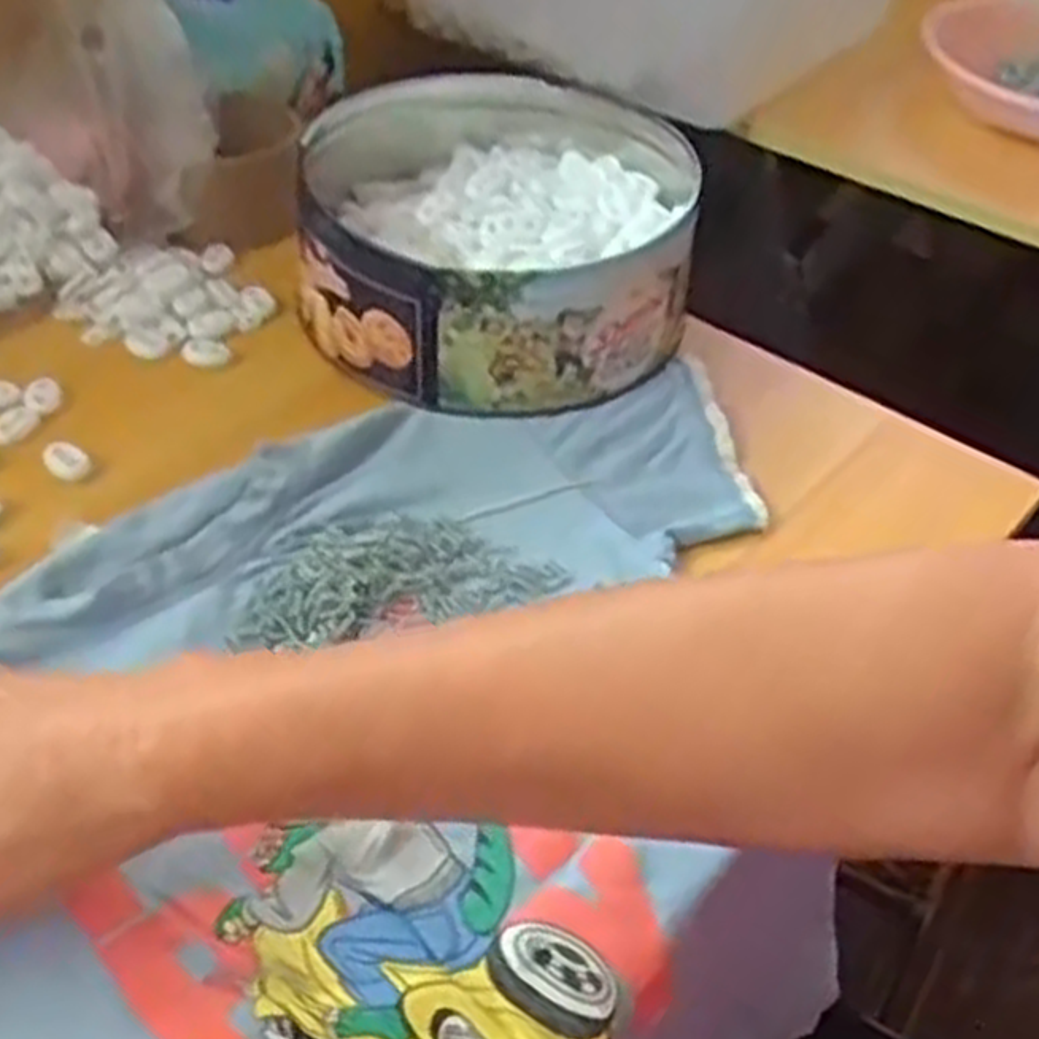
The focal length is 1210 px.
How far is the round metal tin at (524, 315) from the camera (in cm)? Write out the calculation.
Opposite edges: (299, 238), (694, 238)
Actual size ≈ 19.0 cm
Apparent size = 694 − 299 = 395 px
Depth = focal length × actual size / apparent size = 1210 × 19.0 / 395 = 58.2 cm
